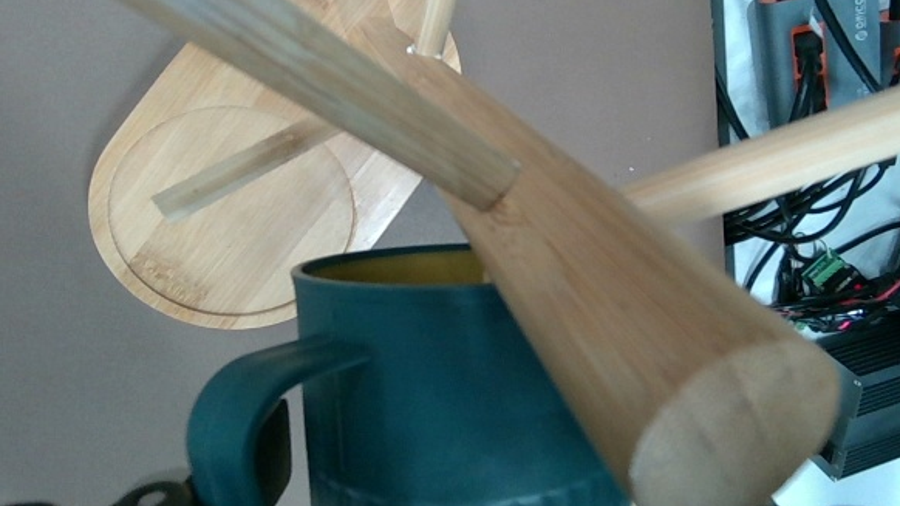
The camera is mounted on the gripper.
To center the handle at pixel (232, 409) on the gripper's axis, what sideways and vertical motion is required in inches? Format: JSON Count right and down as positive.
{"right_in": -1.3, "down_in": -1.4}
